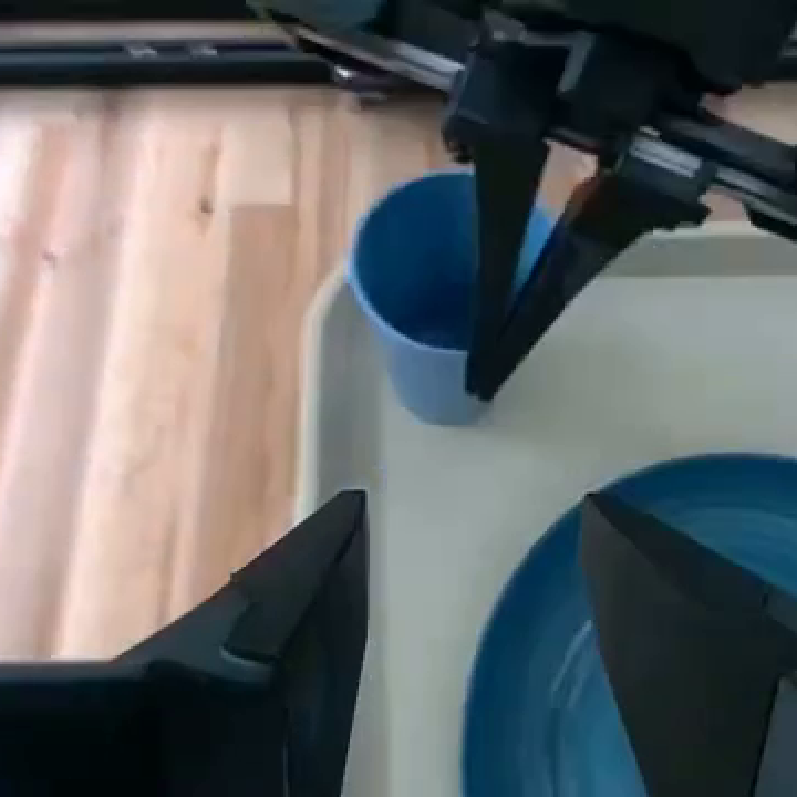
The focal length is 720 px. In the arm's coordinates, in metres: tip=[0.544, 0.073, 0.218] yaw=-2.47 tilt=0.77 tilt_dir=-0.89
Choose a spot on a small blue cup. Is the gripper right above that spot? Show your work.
Small blue cup: pixel (421, 299)
Going straight down, the gripper lands at: (458, 657)
Offset right in the image ≈ -0.015 m
Offset up in the image ≈ 0.146 m
Image right, in the arm's axes = (cos(yaw), sin(yaw)) = (cos(-2.47), sin(-2.47)) = (-0.783, -0.622)
Image up, in the arm's axes = (-sin(yaw), cos(yaw)) = (0.622, -0.783)
Move = offset right × image right + offset up × image up = -0.015 × (-0.783, -0.622) + 0.146 × (0.622, -0.783) = (0.103, -0.105) m
Goal = tip + move = (0.544, 0.073) + (0.103, -0.105) = (0.647, -0.032) m
Distance to move = √(0.103² + (-0.105)²) = 0.147 m
Lined up (within 0.02 m)? 0.147 ≥ 0.02, so no
